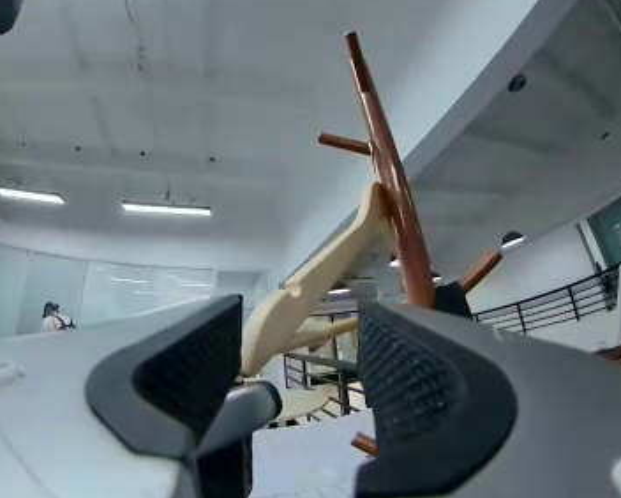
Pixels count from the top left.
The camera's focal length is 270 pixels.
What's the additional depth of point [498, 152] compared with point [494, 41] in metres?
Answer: 2.88 m
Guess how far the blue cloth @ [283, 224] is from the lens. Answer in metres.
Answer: blue cloth not found
